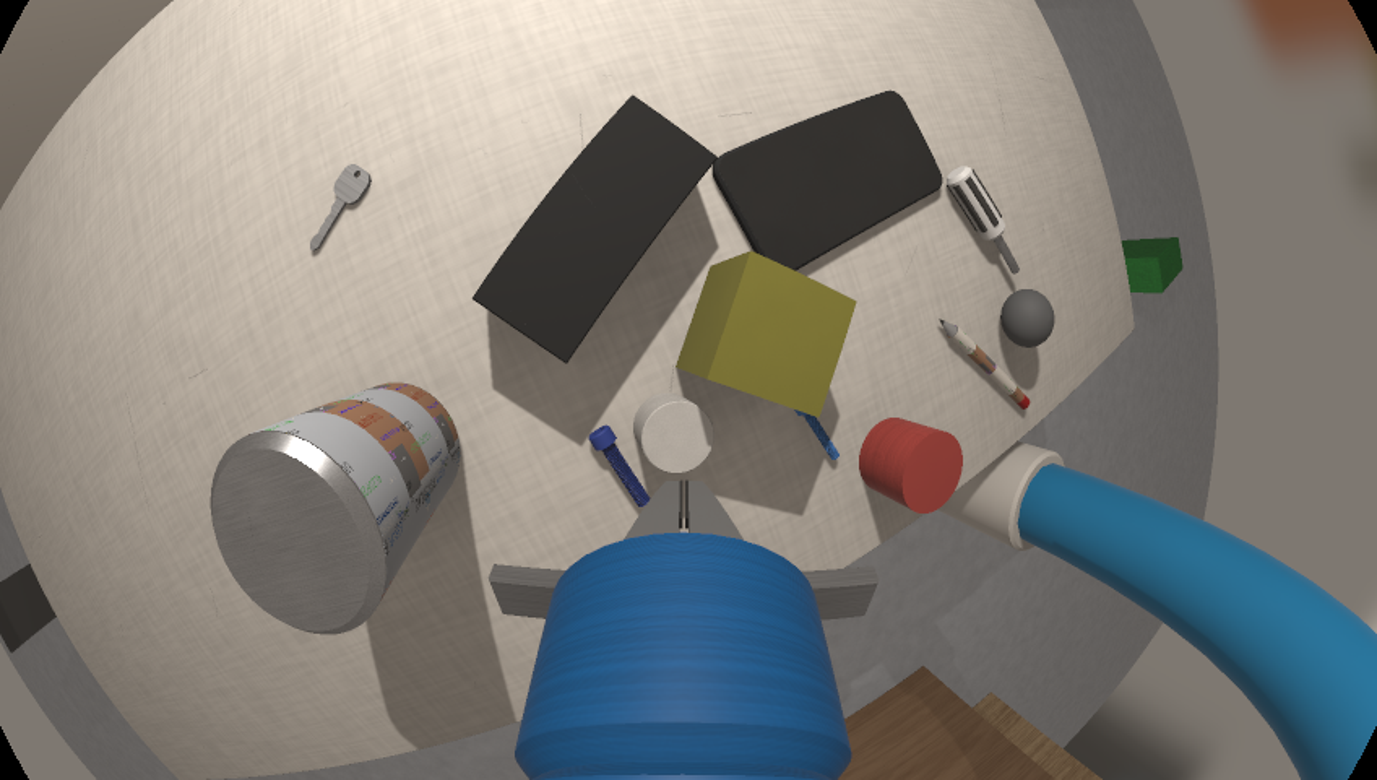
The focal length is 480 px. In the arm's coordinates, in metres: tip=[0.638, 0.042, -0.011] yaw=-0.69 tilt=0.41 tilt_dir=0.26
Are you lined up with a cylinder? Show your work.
Cylinder: pixel (673, 433)
Spot straight below the gripper: (648, 439)
Offset right in the picture ~ 0.012 m
Offset up in the picture ~ 0.002 m
Picture right, in the arm's axes = (cos(yaw), sin(yaw)) = (cos(-0.69), sin(-0.69)) = (0.771, -0.637)
Picture up, in the arm's axes = (-sin(yaw), cos(yaw)) = (0.637, 0.771)
Move = offset right * picture right + offset up * picture up = 0.012 * (0.771, -0.637) + 0.002 * (0.637, 0.771) = (0.011, -0.006) m
New position = tip + move = (0.638, 0.042) + (0.011, -0.006) = (0.649, 0.036) m
Distance to move = sqrt(0.011**2 + (-0.006)**2) = 0.013 m
Lined up (within 0.02 m)? 0.013 < 0.02, so yes
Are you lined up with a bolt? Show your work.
Bolt: pixel (619, 463)
Spot straight below the gripper: (648, 439)
Offset right in the picture ~ -0.011 m
Offset up in the picture ~ -0.017 m
Picture right, in the arm's axes = (cos(yaw), sin(yaw)) = (cos(-0.69), sin(-0.69)) = (0.771, -0.637)
Picture up, in the arm's axes = (-sin(yaw), cos(yaw)) = (0.637, 0.771)
Move = offset right * picture right + offset up * picture up = -0.011 * (0.771, -0.637) + (-0.017) * (0.637, 0.771) = (-0.019, -0.006) m
New position = tip + move = (0.638, 0.042) + (-0.019, -0.006) = (0.619, 0.036) m
Distance to move = sqrt((-0.019)**2 + (-0.006)**2) = 0.01992 m
Lined up (within 0.02 m)? 0.01992 < 0.02, so yes
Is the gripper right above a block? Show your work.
Block: pixel (767, 332)
Spot straight below the gripper: (648, 439)
Offset right in the picture ~ 0.045 m
Offset up in the picture ~ 0.049 m
Picture right, in the arm's axes = (cos(yaw), sin(yaw)) = (cos(-0.69), sin(-0.69)) = (0.771, -0.637)
Picture up, in the arm's axes = (-sin(yaw), cos(yaw)) = (0.637, 0.771)
Move = offset right * picture right + offset up * picture up = 0.045 * (0.771, -0.637) + 0.049 * (0.637, 0.771) = (0.066, 0.009) m
New position = tip + move = (0.638, 0.042) + (0.066, 0.009) = (0.704, 0.051) m
Distance to move = sqrt(0.066**2 + 0.009**2) = 0.067 m
Lined up (within 0.02 m)? 0.067 >= 0.02, so no
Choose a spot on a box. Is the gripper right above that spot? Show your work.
Box: pixel (593, 228)
Spot straight below the gripper: (648, 439)
Offset right in the picture ~ -0.025 m
Offset up in the picture ~ 0.092 m
Picture right, in the arm's axes = (cos(yaw), sin(yaw)) = (cos(-0.69), sin(-0.69)) = (0.771, -0.637)
Picture up, in the arm's axes = (-sin(yaw), cos(yaw)) = (0.637, 0.771)
Move = offset right * picture right + offset up * picture up = -0.025 * (0.771, -0.637) + 0.092 * (0.637, 0.771) = (0.039, 0.087) m
New position = tip + move = (0.638, 0.042) + (0.039, 0.087) = (0.677, 0.129) m
Distance to move = sqrt(0.039**2 + 0.087**2) = 0.095 m
Lined up (within 0.02 m)? 0.095 >= 0.02, so no
